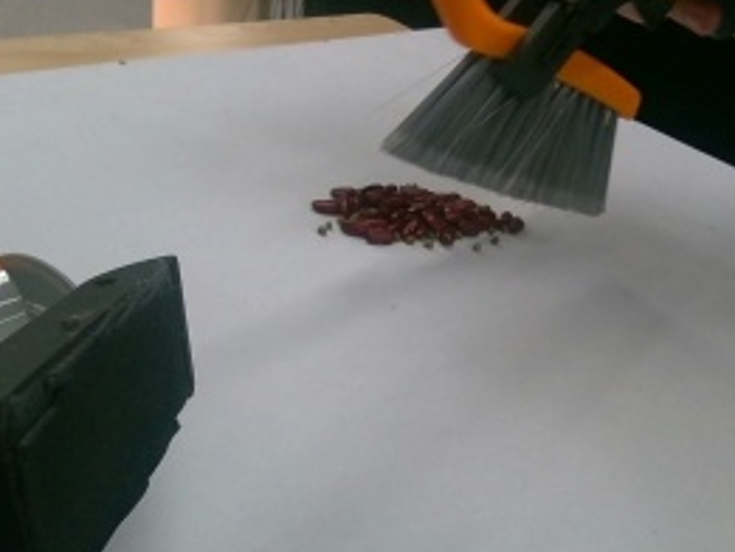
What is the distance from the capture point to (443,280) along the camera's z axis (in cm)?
31.8

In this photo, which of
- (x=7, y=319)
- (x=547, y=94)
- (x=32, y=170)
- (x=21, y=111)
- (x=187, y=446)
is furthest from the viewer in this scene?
(x=21, y=111)

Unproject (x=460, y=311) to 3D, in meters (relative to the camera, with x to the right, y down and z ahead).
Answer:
(0.046, 0.017, 0.300)

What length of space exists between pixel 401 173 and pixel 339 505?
243mm

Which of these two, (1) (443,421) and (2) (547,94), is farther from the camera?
(2) (547,94)

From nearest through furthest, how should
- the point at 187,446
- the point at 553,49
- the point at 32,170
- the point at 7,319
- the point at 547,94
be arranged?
the point at 187,446
the point at 7,319
the point at 553,49
the point at 547,94
the point at 32,170

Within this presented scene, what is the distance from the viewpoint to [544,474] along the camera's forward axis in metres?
0.233

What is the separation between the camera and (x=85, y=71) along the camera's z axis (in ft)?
1.382

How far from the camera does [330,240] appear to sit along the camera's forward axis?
1.066 feet

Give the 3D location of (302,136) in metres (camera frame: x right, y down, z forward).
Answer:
(-0.042, -0.093, 0.413)

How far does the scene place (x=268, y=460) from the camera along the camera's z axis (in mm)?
216

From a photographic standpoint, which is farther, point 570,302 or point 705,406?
point 570,302

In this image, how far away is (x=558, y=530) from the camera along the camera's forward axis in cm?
21.4

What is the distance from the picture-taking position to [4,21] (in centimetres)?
149.2

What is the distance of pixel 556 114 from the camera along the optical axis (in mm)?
291

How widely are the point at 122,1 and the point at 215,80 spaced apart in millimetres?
1461

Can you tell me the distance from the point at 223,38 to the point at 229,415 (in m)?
0.443

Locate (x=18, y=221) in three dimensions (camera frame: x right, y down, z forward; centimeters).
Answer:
(-15.6, -2.5, 28.9)

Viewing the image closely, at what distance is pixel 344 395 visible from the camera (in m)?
0.245

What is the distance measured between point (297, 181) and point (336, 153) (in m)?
0.050

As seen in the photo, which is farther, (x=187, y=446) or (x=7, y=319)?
(x=7, y=319)

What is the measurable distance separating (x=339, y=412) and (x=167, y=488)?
0.066m

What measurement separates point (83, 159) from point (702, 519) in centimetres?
34.1
